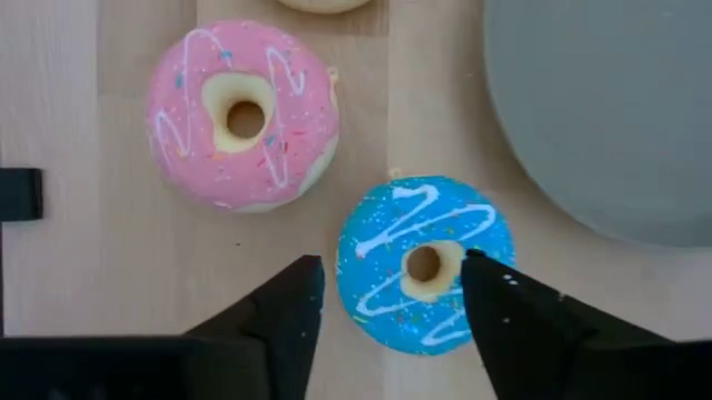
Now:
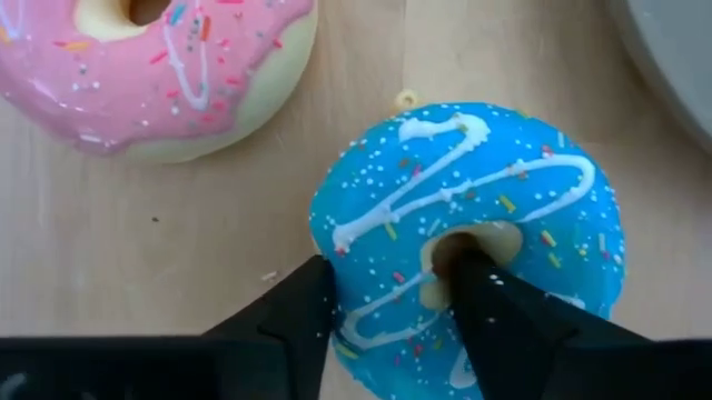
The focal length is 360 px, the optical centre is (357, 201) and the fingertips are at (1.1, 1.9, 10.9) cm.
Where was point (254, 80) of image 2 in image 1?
[309, 172]
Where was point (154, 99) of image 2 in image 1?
[257, 184]
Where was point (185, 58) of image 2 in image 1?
[275, 163]
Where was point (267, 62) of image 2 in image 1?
[316, 162]
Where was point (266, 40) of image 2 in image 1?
[316, 152]
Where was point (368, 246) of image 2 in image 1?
[375, 255]
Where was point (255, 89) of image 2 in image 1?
[309, 176]
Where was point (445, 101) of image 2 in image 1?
[416, 175]
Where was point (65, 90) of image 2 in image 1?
[210, 180]
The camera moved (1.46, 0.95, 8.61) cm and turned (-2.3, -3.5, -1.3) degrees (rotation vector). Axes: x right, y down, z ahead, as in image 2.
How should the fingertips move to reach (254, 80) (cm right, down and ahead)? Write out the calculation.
Same point in image 1: (309, 172)
Lens distortion: small
With the camera's turn undone = (309, 172) rotated by (2.3, 3.5, 1.3) degrees = (332, 157)
Parallax in x = 332 - 254 = 78 px
Pixels from centre = 332 - 357 = -25 px
Depth = (focal length × move right - pixels from centre × move ahead) / parallax = (360 × 1.46 - (-25) × 8.61) / 78 = (525.6 - (-215.25)) / 78 = 740.85 / 78 = 9.5 cm
Right of the camera = (x - centre x) × depth / focal length = (254 - 357) × 9.5 / 360 = -2.7 cm
Down from the camera = (y - centre y) × depth / focal length = (80 - 201) × 9.5 / 360 = -3.2 cm
Offset = (right, down, depth) - fingertips = (-2.7, -3.2, 9.5) - (1.1, 1.9, 10.9) = (-3.8, -5.1, -1.4) cm
Would the fingertips close on that exact spot? no
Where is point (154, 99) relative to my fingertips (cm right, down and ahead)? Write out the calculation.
Same point in image 1: (257, 184)
Lens distortion: small
With the camera's turn undone = (257, 184) rotated by (2.3, 3.5, 1.3) degrees = (281, 168)
Parallax in x = 281 - 154 = 127 px
Pixels from centre = 281 - 357 = -76 px
Depth = (focal length × move right - pixels from centre × move ahead) / parallax = (360 × 1.46 - (-76) × 8.61) / 127 = (525.6 - (-654.36)) / 127 = 1179.96 / 127 = 9.3 cm
Right of the camera = (x - centre x) × depth / focal length = (154 - 357) × 9.3 / 360 = -5.2 cm
Down from the camera = (y - centre y) × depth / focal length = (99 - 201) × 9.3 / 360 = -2.6 cm
Offset = (right, down, depth) - fingertips = (-5.2, -2.6, 9.3) - (1.1, 1.9, 10.9) = (-6.3, -4.5, -1.6) cm
Would the fingertips close on that exact spot? no
